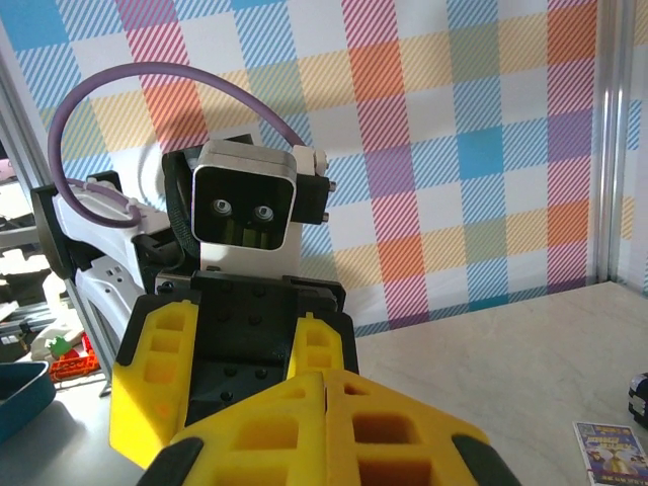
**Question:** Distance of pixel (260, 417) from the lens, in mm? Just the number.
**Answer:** 71

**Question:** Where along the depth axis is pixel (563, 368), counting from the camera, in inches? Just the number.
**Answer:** 23.2

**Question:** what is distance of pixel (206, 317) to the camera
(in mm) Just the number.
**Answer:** 191

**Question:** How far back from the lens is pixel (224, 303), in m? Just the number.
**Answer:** 0.191

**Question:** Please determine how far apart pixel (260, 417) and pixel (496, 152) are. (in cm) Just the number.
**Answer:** 78.1

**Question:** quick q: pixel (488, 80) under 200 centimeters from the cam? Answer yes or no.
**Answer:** yes

